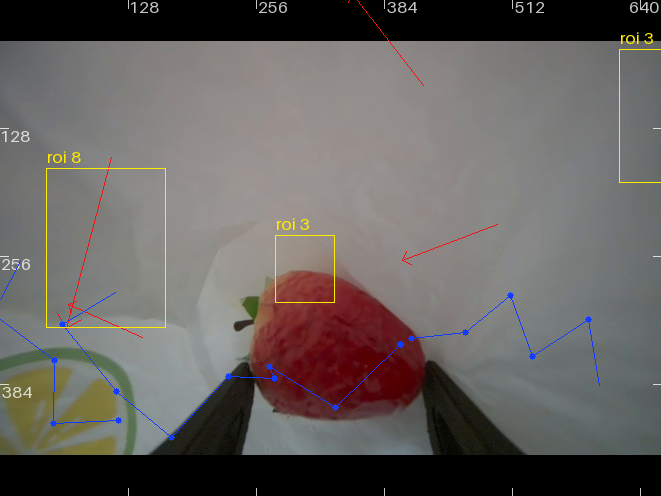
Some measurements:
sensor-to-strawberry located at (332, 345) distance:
77mm
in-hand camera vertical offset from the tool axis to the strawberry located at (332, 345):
24mm up
